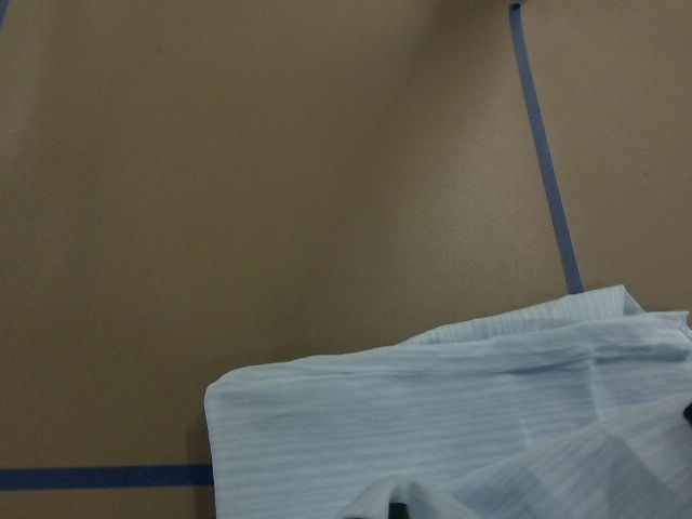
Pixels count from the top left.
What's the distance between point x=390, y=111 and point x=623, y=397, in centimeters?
23.6

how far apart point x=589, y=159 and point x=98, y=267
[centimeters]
33.5

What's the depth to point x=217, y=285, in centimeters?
29.9

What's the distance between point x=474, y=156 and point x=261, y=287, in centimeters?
17.4

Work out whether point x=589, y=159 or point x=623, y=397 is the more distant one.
point x=589, y=159

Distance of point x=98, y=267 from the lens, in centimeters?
29.8

